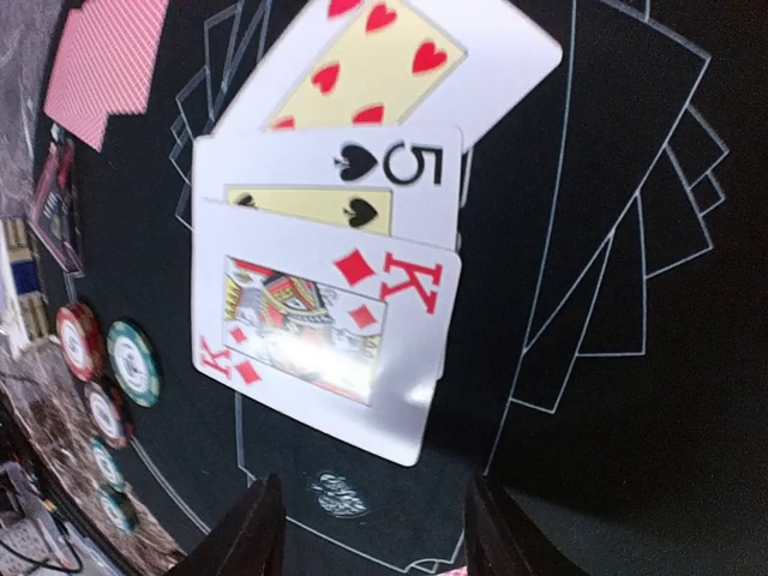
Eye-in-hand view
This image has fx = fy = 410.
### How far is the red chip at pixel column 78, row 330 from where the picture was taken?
17.0 cm

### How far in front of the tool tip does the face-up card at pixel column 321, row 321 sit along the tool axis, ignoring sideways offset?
3.7 cm

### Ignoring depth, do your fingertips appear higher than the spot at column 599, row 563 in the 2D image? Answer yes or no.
yes

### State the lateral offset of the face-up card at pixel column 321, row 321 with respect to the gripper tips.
left 1.5 cm

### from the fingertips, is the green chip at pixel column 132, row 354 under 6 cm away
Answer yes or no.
no

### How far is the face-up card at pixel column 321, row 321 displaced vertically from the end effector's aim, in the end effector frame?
up 3.0 cm

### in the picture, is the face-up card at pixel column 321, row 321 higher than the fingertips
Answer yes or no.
yes

